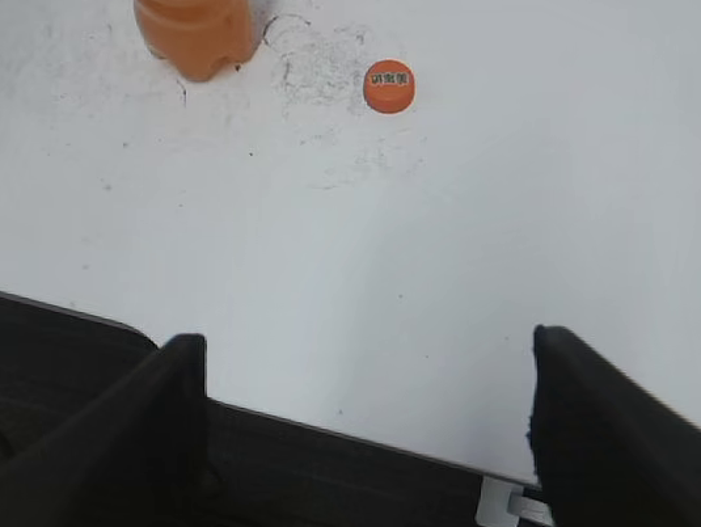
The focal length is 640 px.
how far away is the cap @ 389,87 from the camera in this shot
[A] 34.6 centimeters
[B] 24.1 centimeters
A
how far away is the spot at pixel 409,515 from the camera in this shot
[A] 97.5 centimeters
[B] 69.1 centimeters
A
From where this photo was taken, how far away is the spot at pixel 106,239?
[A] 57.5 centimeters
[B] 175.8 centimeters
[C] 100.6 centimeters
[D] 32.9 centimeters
D
